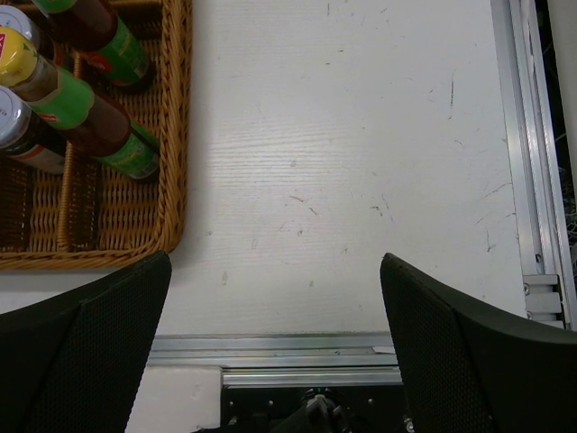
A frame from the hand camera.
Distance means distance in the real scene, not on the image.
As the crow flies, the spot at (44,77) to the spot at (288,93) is 242 millimeters.
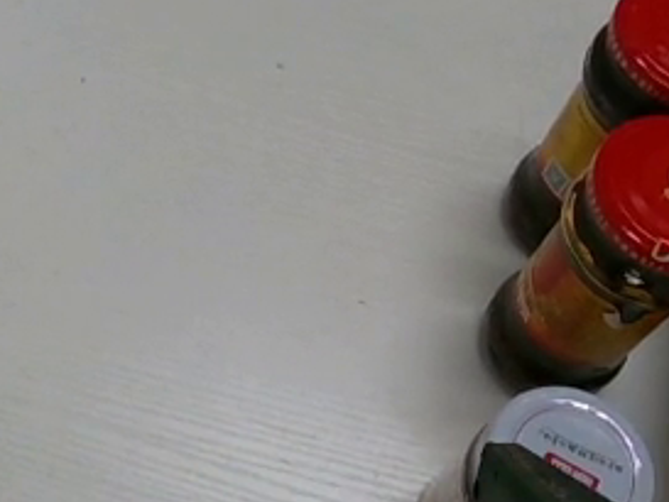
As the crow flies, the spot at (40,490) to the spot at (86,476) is 20 millimeters.
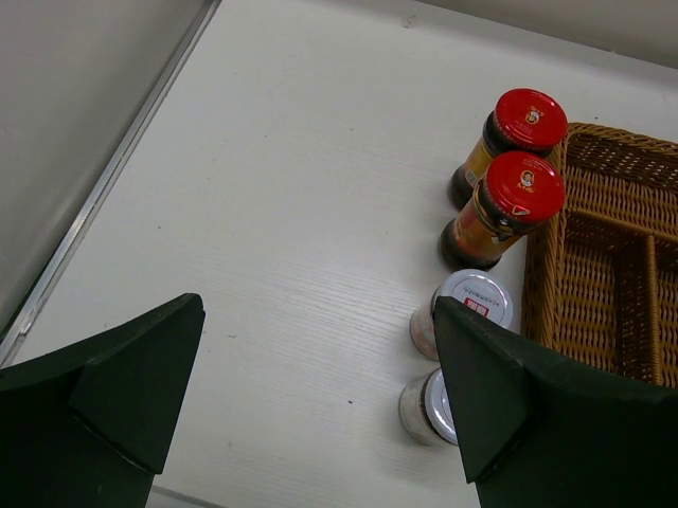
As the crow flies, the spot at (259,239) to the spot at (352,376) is 170 millimeters.
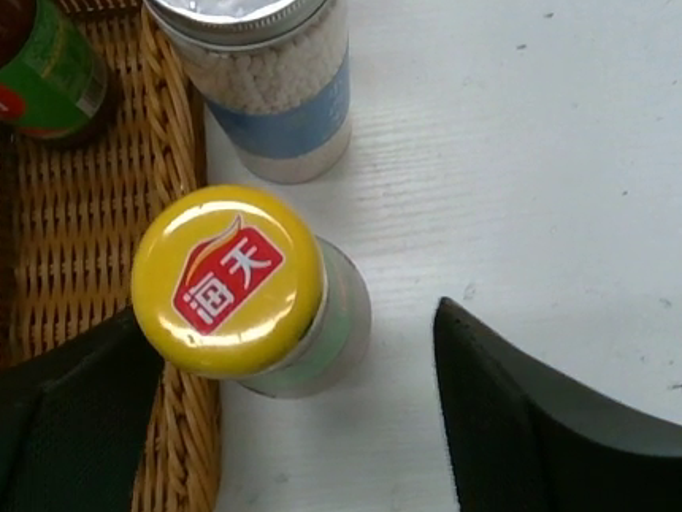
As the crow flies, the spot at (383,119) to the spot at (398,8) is 60 millimeters.
